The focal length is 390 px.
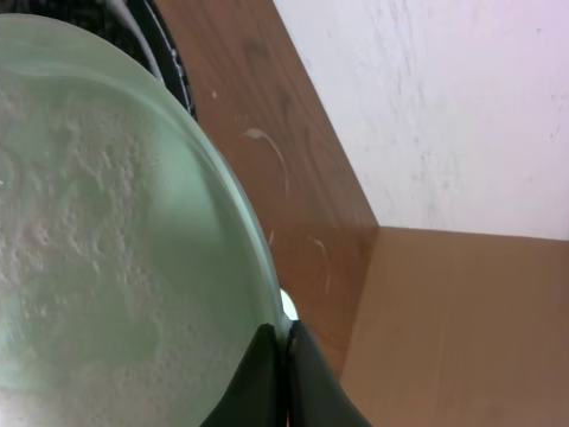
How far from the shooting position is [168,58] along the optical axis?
0.326 metres

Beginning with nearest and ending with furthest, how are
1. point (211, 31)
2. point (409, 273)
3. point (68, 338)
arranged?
point (68, 338) → point (211, 31) → point (409, 273)

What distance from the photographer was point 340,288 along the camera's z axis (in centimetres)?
71.8

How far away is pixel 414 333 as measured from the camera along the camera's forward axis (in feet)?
2.316

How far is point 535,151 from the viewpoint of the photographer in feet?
1.868

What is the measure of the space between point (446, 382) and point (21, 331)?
0.678 m

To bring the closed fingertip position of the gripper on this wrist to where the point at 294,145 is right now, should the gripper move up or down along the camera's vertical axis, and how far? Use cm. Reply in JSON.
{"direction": "up", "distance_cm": 13.3}

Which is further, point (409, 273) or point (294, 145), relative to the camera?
point (409, 273)

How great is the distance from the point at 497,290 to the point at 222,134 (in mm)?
570

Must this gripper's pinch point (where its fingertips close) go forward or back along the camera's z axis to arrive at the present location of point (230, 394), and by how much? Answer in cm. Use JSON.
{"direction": "back", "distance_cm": 3.3}

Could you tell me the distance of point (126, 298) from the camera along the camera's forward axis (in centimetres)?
11.3

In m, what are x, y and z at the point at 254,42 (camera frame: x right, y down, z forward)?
(-0.037, -0.208, 0.464)

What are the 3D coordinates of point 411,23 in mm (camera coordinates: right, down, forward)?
(153, -229, 464)

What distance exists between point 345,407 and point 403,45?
1.702 feet

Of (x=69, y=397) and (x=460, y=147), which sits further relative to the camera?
(x=460, y=147)

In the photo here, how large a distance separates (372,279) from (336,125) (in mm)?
330

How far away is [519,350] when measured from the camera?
0.631m

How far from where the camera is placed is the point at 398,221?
83.0cm

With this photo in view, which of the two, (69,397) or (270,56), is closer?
(69,397)

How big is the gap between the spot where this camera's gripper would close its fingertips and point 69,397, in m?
0.077

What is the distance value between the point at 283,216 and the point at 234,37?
23.8 centimetres

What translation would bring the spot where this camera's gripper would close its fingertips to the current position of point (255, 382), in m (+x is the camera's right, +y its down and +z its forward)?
(-0.002, -0.006, -0.030)

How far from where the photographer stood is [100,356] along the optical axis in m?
0.118

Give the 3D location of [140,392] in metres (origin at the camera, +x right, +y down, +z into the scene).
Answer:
(-0.045, 0.055, 0.117)

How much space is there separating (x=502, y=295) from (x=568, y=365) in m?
0.136

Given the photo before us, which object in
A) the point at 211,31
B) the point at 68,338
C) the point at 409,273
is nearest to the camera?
the point at 68,338

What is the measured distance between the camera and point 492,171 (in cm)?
62.7
